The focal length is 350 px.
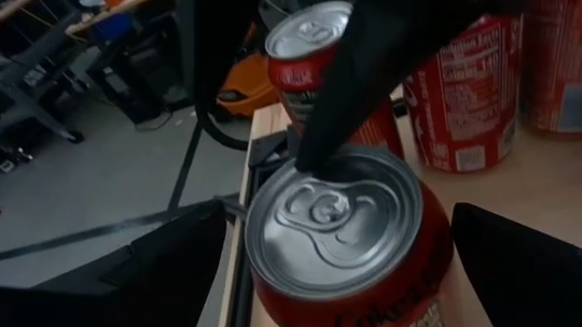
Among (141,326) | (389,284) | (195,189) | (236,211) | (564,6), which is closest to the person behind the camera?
(141,326)

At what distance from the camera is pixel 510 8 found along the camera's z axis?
0.088m

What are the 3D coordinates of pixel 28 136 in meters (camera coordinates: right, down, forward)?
(-2.269, -0.240, 3.132)

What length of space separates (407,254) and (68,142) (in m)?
3.597

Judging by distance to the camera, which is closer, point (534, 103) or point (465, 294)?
point (465, 294)

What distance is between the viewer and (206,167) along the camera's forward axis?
2085 mm

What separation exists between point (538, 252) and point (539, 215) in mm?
155

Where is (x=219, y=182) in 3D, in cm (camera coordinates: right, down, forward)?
(-39.0, 10.3, 194.5)

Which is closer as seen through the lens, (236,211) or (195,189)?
(236,211)

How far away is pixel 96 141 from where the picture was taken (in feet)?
9.548

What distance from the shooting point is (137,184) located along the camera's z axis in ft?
7.387

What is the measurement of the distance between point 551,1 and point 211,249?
0.635 ft

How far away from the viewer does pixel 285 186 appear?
117mm

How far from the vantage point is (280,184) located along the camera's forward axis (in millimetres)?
118

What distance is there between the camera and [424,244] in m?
0.091

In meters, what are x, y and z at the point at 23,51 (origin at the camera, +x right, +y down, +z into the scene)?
(-2.294, -0.968, 3.096)

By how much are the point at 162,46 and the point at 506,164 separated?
8.583 ft

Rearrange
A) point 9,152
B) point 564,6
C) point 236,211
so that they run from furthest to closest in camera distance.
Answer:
point 9,152
point 236,211
point 564,6

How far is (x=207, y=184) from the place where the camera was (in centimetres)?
197.4

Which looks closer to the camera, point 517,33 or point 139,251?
point 139,251

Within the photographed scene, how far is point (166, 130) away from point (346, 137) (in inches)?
103.91

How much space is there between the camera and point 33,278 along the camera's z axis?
201.7 centimetres

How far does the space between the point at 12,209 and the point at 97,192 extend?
33.23 inches
